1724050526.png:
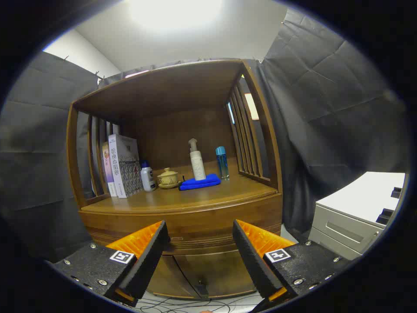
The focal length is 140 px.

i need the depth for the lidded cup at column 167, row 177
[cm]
50
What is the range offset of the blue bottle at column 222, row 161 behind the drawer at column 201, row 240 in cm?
28
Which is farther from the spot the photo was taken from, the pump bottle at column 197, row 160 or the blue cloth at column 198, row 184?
pump bottle
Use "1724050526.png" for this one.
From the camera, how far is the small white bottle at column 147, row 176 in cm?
49
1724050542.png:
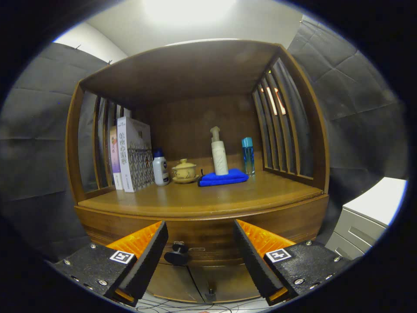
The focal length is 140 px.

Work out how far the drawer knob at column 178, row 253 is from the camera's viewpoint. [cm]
16
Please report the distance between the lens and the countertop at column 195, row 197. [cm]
29
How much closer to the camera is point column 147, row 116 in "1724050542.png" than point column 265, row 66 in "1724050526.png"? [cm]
48
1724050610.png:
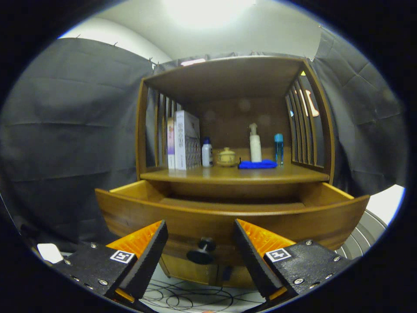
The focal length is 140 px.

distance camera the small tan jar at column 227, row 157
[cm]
56
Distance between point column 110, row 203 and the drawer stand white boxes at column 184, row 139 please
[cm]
35
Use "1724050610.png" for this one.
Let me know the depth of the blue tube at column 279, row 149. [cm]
52
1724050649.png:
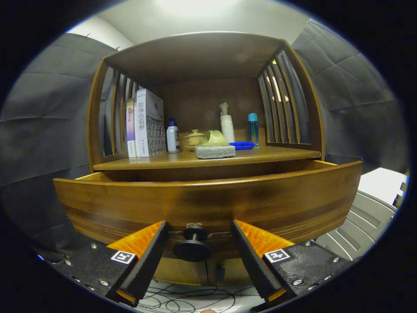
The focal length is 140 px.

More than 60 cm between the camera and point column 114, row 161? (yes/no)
no
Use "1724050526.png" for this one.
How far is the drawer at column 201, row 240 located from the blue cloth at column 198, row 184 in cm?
23
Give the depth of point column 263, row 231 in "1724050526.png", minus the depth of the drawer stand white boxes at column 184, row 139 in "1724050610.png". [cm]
-40
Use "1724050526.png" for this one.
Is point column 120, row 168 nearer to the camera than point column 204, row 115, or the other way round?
point column 120, row 168
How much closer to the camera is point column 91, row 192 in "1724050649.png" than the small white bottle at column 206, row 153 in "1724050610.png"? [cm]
43
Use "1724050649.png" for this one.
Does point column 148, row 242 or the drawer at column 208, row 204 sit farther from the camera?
drawer at column 208, row 204
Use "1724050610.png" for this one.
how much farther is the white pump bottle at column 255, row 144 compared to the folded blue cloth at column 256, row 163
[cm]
8
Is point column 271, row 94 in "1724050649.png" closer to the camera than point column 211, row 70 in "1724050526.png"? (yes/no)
no
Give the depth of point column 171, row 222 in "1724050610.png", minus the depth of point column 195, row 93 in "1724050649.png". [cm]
-39
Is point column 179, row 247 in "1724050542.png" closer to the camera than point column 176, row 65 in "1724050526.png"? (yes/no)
yes
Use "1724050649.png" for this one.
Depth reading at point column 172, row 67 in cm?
42
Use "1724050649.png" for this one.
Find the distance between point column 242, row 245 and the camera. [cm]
10
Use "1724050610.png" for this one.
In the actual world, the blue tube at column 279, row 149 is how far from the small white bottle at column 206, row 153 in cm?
30
